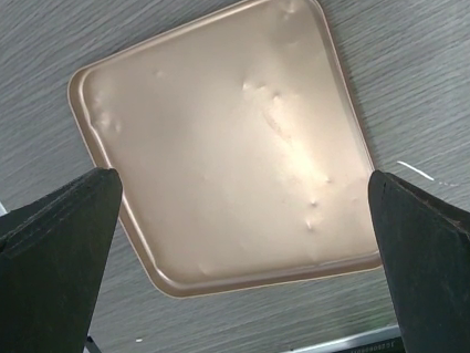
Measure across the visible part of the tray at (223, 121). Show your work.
Physical size ≈ 18.9 cm
Edge pixels: (185, 26), (271, 283)
Size in the image = √((271 - 185)² + (283 - 26)²) = 271 px
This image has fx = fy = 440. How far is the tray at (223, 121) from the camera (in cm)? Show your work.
Distance from the camera = focal length · physical size / size in the image = 440 · 18.9 / 271 = 30.7 cm
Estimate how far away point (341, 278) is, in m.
0.300
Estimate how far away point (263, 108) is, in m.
0.275
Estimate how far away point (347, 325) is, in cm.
31.0
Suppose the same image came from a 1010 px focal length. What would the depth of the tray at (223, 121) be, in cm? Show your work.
Distance from the camera = focal length · physical size / size in the image = 1010 · 18.9 / 271 = 70.4 cm
